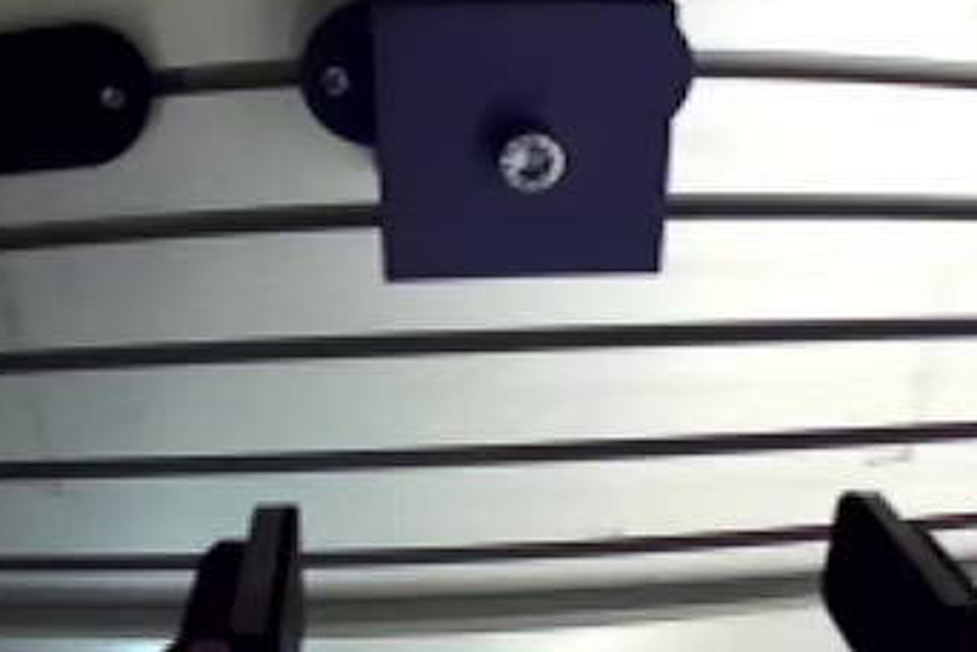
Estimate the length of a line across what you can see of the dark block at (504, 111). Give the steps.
Real size: about 7.7 cm
Endpoints: (373, 116), (682, 106)
Size in pixels = sqrt((682 - 373)^2 + (116 - 106)^2) = 309 px
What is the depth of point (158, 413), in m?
0.399
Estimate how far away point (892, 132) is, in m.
0.332
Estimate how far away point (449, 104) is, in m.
0.260
